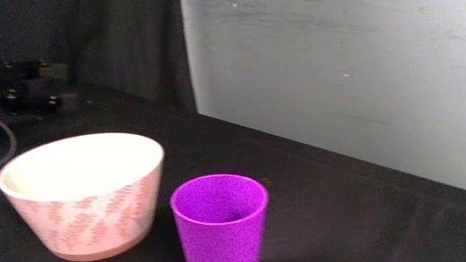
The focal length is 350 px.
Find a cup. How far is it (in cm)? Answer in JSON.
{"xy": [220, 239], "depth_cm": 21.7}
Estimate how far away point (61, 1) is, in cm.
82.7
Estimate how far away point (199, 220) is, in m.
0.271
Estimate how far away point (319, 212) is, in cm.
37.1
